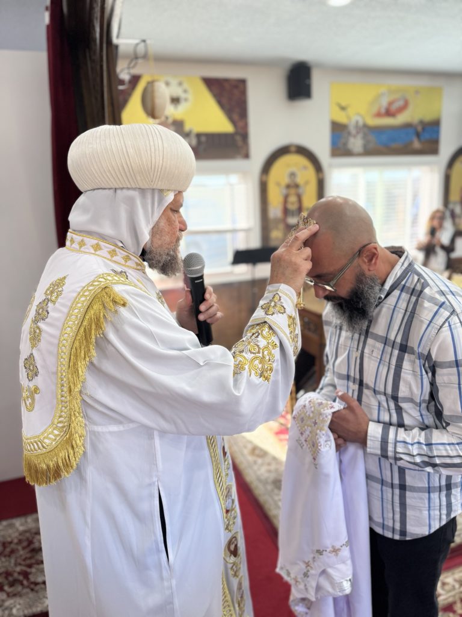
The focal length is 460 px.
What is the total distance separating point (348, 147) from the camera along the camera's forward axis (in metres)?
6.76

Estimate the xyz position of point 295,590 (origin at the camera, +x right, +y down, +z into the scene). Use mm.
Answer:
(243, 1067, 1752)

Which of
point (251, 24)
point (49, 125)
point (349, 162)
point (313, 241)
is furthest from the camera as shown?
point (349, 162)

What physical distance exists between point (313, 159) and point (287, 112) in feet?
2.40

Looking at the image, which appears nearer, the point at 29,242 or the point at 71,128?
the point at 71,128

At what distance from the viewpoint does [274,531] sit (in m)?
2.77

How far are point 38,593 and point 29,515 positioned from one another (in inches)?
27.7

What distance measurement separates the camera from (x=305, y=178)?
6562 millimetres

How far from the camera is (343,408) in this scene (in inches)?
59.9

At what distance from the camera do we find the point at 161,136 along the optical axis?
129 cm

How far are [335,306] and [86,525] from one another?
3.34ft

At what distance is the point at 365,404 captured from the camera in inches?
61.3

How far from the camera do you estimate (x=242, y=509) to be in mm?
3035

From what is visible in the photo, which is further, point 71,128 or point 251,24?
point 251,24

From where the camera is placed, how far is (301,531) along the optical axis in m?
1.70

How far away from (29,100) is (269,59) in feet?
12.3

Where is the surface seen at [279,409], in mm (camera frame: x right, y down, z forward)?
(130, 271, 1242)

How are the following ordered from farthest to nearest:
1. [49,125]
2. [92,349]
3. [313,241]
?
[49,125]
[313,241]
[92,349]

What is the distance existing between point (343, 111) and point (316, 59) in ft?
3.29

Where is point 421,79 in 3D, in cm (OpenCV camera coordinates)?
(291, -349, 705)

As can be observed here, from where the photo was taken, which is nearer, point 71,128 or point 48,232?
point 71,128

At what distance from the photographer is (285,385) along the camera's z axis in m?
1.24

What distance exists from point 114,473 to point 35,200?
240cm
